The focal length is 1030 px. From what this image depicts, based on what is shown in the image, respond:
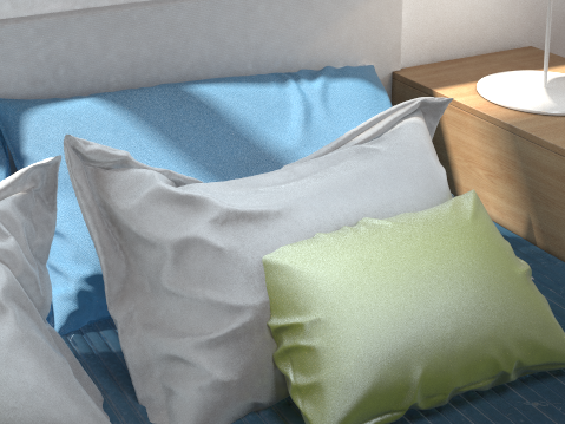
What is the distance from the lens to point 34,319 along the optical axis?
1562 mm

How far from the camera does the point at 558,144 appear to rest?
2007 mm

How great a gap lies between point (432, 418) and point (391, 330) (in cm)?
16

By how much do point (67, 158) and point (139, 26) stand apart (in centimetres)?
50

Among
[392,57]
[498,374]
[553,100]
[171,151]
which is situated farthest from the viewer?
[392,57]

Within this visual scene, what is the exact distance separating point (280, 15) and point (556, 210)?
0.67 metres

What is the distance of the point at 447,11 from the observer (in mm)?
2463

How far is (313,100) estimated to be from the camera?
6.90 ft

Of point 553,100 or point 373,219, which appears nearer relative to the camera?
point 373,219

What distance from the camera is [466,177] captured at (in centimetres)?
226

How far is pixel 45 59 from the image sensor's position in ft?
6.40

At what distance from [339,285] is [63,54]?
75cm

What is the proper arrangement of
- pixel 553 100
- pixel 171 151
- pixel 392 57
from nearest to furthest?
pixel 171 151
pixel 553 100
pixel 392 57

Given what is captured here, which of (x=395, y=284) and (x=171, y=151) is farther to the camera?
(x=171, y=151)

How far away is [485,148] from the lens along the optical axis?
218 centimetres

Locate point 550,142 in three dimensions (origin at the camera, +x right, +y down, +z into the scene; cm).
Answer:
(50, -14, 202)

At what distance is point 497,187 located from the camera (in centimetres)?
218

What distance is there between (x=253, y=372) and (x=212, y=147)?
1.70ft

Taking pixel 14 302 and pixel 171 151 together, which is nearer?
pixel 14 302

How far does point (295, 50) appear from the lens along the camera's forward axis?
224 cm

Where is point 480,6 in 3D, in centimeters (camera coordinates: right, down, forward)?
(48, -49, 251)

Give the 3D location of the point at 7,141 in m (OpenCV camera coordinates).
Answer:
(-0.50, -0.12, 1.87)

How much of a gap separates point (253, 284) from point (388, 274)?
20 centimetres
